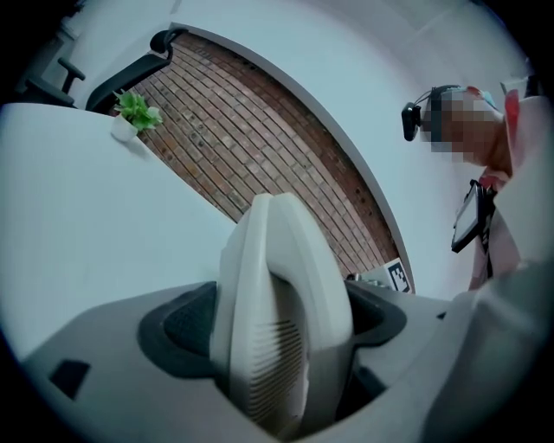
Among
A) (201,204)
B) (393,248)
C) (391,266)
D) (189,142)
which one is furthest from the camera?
(393,248)

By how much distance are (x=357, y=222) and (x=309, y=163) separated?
0.490 metres

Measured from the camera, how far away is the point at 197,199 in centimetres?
32.6

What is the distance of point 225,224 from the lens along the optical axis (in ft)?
1.245

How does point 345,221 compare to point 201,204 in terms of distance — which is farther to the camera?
point 345,221

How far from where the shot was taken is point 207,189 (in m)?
0.613

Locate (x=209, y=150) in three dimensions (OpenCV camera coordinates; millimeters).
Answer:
(-350, -361, 587)

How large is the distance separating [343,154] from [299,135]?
292 millimetres

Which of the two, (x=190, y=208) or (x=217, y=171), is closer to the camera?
(x=190, y=208)

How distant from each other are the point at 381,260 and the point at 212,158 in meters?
1.355

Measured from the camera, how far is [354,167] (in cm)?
71.5

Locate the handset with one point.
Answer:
[277, 285]

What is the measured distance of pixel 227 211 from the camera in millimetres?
643

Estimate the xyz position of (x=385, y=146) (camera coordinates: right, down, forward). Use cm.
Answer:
(64.1, -43.9, 58.2)

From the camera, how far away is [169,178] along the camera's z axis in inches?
9.95

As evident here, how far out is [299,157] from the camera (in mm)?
662

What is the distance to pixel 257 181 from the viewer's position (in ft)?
2.121

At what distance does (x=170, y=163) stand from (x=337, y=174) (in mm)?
945
